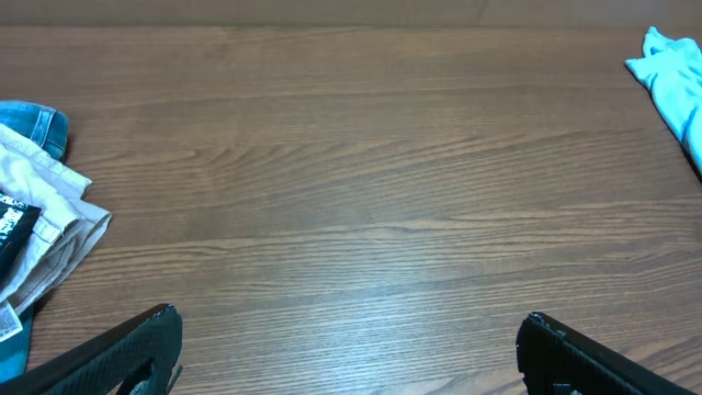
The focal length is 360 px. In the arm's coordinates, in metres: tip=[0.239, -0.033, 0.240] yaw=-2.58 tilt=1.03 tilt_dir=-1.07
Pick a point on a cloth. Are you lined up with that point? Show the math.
Cloth: pixel (37, 121)
Going straight down, the gripper lands at: (318, 393)
Offset right in the image: about -0.308 m
Offset up in the image: about 0.240 m
Image right, in the arm's axes = (cos(yaw), sin(yaw)) = (cos(-2.58), sin(-2.58)) = (-0.846, -0.533)
Image up, in the arm's axes = (-sin(yaw), cos(yaw)) = (0.533, -0.846)
Move = offset right * image right + offset up * image up = -0.308 * (-0.846, -0.533) + 0.240 * (0.533, -0.846) = (0.388, -0.039) m
Target = tip + move = (0.239, -0.033) + (0.388, -0.039) = (0.627, -0.072) m
Length of the move = sqrt(0.388^2 + (-0.039)^2) = 0.390 m
Lined up (within 0.02 m)? 0.390 >= 0.02, so no
